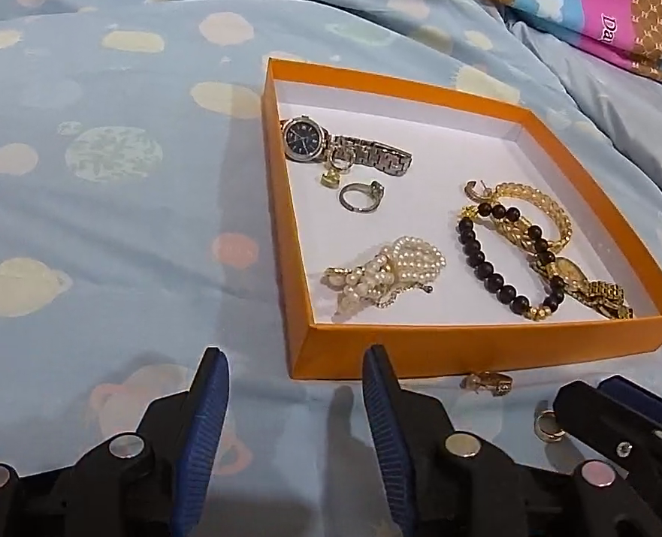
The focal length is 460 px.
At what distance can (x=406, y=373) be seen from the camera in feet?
0.528

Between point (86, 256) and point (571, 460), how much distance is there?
0.207m

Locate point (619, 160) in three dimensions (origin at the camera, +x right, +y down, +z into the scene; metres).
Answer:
(0.278, -0.097, 0.372)

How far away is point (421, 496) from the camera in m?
0.072

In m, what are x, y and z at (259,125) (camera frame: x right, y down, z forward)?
(-0.041, -0.083, 0.259)

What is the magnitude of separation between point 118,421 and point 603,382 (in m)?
0.186

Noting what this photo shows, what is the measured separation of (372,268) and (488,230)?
0.099 m

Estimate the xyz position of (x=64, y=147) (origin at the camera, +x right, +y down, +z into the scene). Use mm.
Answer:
(-136, -61, 204)

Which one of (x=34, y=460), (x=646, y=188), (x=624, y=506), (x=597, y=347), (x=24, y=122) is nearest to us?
(x=624, y=506)

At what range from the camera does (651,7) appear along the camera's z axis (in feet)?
1.879

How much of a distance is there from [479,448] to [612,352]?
0.156m

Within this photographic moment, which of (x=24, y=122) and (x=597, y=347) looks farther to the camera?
(x=24, y=122)

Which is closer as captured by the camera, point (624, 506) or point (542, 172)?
point (624, 506)

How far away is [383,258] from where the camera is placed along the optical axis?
0.607 ft

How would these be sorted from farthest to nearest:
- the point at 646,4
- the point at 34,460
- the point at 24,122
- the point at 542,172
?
the point at 646,4 > the point at 542,172 > the point at 24,122 > the point at 34,460

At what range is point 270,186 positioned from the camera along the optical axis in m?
0.216

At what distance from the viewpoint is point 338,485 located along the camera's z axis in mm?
131

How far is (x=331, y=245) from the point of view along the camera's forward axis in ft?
0.672

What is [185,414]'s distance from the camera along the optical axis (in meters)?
0.089

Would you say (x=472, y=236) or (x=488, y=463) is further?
(x=472, y=236)

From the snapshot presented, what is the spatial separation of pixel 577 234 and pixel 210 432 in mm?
260

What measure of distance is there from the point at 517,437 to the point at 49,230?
20.4 centimetres

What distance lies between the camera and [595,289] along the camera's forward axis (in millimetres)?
222
